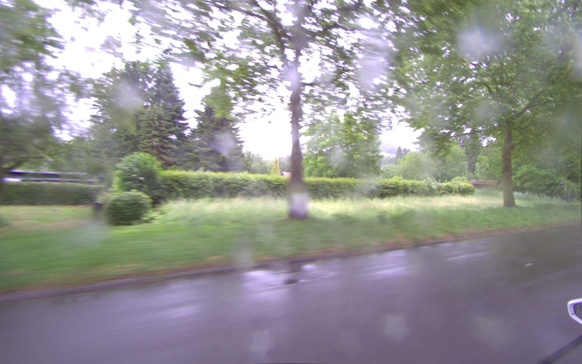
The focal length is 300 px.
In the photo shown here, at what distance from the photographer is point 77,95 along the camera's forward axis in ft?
51.9

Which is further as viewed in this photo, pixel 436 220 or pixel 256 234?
pixel 436 220

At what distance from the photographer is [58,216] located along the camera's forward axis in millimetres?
17020

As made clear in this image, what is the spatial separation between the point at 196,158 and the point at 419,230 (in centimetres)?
3667

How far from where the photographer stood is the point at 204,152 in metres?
46.7

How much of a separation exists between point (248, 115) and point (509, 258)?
10497mm

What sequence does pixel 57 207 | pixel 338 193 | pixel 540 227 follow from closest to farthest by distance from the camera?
pixel 540 227, pixel 57 207, pixel 338 193

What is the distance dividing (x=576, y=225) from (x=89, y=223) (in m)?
21.6

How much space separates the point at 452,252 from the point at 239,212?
1174 cm

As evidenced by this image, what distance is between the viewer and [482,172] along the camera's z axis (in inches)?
2602

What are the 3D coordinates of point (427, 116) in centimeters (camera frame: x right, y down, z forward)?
(680, -331, 1514)

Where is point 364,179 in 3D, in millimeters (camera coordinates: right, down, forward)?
(7225, -469, 30421)

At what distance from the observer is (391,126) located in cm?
1411

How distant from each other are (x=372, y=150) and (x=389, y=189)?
5022mm

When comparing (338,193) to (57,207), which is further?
(338,193)

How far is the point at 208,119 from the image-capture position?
4036 centimetres

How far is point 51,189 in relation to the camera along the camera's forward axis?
72.4 ft

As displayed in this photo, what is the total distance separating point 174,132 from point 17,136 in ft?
99.0

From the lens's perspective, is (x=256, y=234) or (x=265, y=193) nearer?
(x=256, y=234)

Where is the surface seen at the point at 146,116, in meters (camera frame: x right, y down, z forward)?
(-18.33, -8.08, 37.19)

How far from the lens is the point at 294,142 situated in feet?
32.9

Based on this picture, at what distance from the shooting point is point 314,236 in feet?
22.8

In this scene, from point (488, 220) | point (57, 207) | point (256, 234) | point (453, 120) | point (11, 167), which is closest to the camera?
point (256, 234)
